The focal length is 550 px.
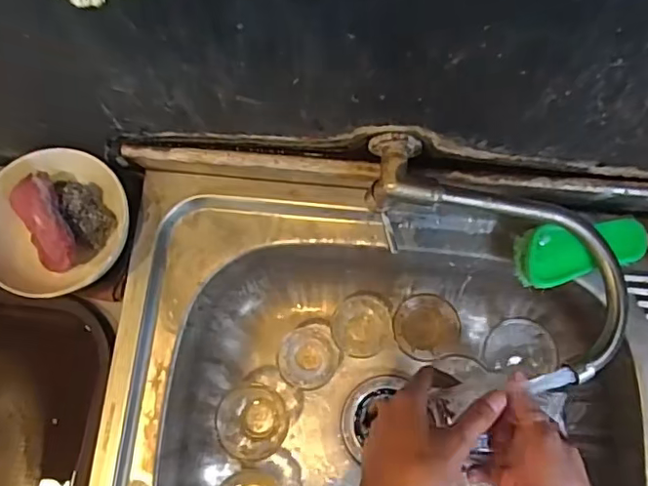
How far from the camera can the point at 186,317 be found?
1.867 ft

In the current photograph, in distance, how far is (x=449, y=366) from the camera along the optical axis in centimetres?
60.6

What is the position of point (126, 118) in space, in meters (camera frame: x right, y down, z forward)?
(-0.179, -0.113, 0.500)

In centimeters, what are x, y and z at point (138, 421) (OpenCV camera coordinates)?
(-18.0, 17.3, 53.7)

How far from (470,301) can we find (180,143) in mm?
385

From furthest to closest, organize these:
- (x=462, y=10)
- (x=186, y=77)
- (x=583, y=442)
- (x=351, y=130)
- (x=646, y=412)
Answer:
(x=583, y=442)
(x=646, y=412)
(x=351, y=130)
(x=186, y=77)
(x=462, y=10)

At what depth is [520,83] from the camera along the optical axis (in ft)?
1.259

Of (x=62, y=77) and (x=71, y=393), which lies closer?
(x=62, y=77)

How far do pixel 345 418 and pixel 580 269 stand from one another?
0.318 m

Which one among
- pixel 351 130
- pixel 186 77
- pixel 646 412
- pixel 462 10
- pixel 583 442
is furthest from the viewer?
pixel 583 442

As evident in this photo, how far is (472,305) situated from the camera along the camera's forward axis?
674 mm

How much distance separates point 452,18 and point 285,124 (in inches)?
7.65

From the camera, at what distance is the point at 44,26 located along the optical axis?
379mm

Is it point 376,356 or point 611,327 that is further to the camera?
point 376,356

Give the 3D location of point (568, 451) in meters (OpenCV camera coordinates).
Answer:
(0.194, 0.165, 0.435)

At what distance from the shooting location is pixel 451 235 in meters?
0.580

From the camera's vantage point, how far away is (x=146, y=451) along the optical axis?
53.7cm

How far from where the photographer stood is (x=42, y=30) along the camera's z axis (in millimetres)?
383

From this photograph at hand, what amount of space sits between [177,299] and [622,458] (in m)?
0.476

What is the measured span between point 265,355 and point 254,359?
0.015m

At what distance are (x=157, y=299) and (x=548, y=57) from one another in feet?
1.382

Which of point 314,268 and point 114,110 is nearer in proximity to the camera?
point 114,110

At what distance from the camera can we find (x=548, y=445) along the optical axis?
0.429 meters
